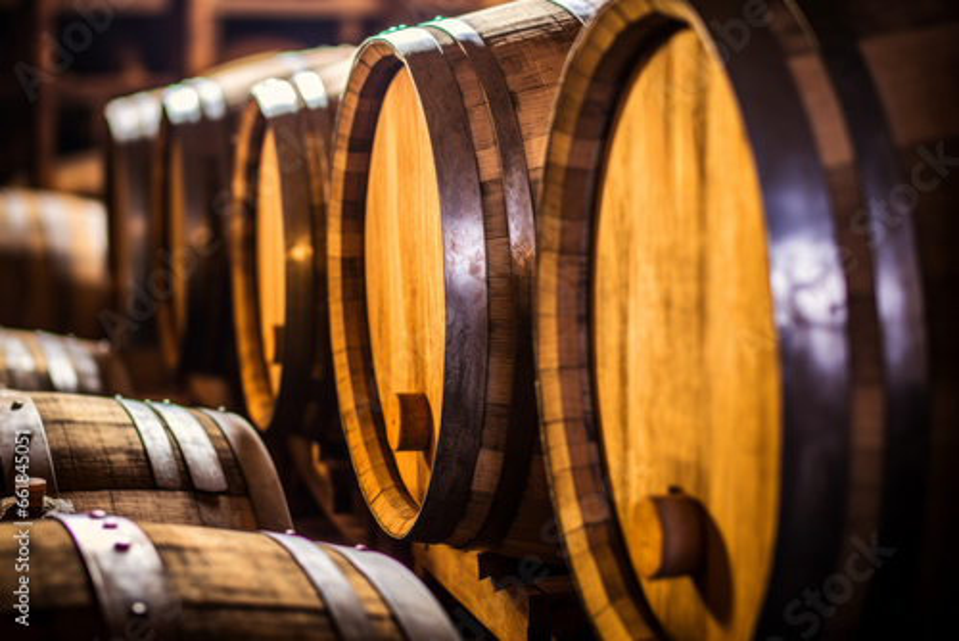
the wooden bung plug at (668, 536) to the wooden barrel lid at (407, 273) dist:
0.60 metres.
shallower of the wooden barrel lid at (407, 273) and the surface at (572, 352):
The surface at (572, 352).
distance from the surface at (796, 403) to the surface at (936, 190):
0.20 metres.
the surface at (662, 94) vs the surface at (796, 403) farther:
The surface at (662, 94).
